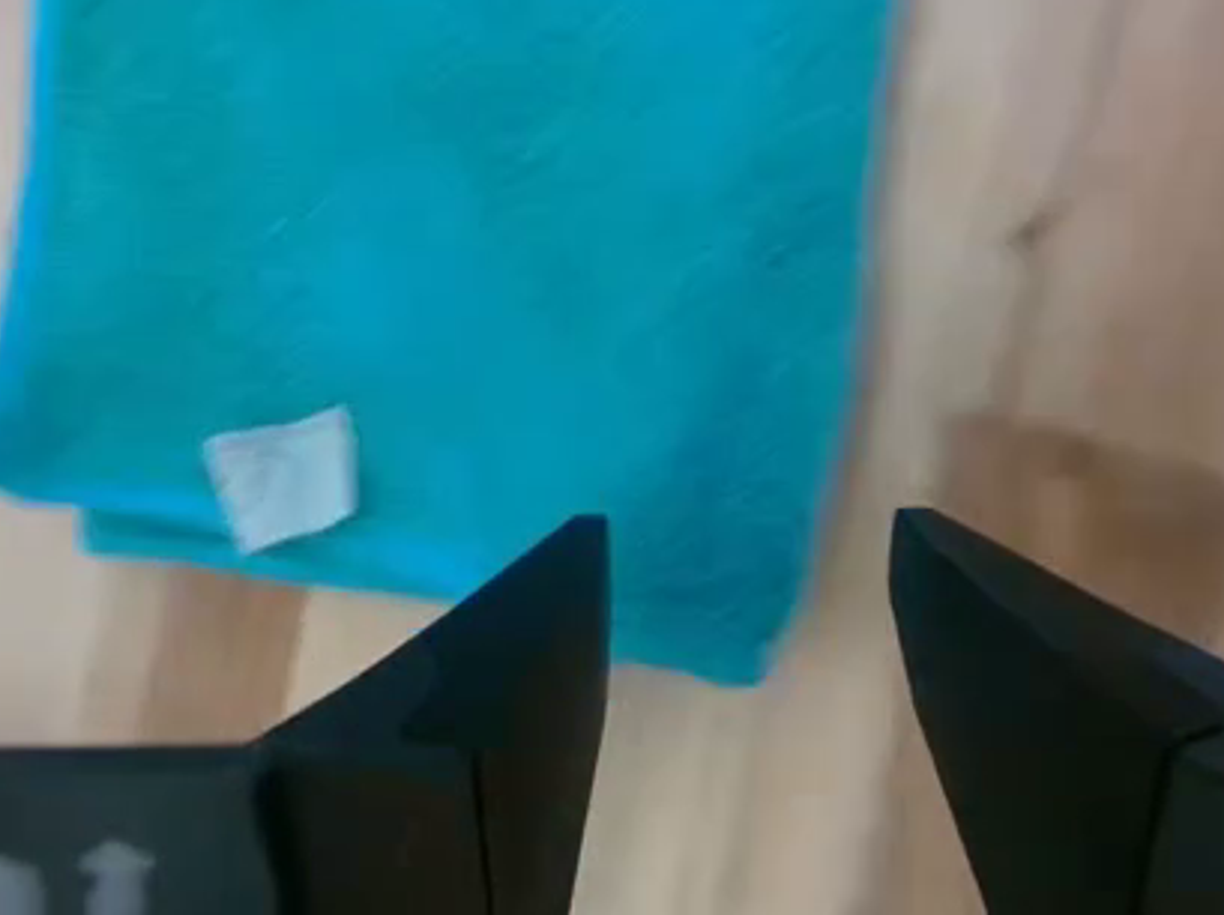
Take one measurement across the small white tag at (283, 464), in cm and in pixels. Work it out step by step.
Physical span ≈ 1.9 cm
Edge pixels: (274, 424), (300, 535)
Span in pixels = √((300 - 274)² + (535 - 424)²) = 114 px
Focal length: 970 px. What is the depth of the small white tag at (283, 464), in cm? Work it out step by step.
Depth = focal length × physical span / span in pixels = 970 × 1.9 / 114 = 16.2 cm
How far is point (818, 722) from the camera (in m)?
0.138
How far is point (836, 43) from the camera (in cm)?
13.2
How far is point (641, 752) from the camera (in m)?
0.146
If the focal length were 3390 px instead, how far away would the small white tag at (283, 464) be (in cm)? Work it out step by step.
Depth = focal length × physical span / span in pixels = 3390 × 1.9 / 114 = 56.5 cm
